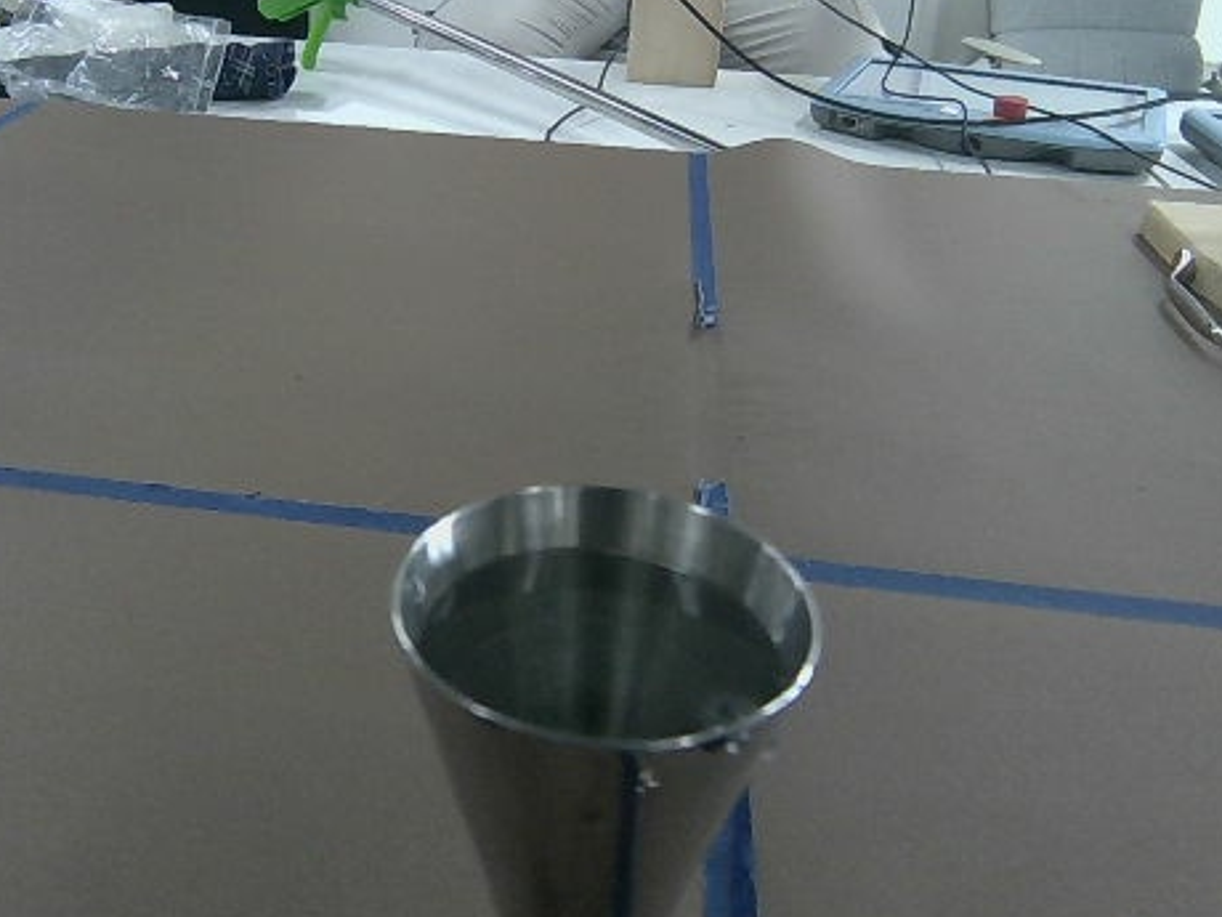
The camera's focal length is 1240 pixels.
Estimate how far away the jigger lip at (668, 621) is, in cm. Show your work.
True size ≈ 4.8 cm
Edge pixels: (391, 610), (818, 628)
Apparent size = √((818 - 391)² + (628 - 610)²) = 427 px
Distance = focal length × true size / apparent size = 1240 × 4.8 / 427 = 13.9 cm
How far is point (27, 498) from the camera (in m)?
0.362
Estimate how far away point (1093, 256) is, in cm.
57.5
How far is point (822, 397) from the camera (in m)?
0.438
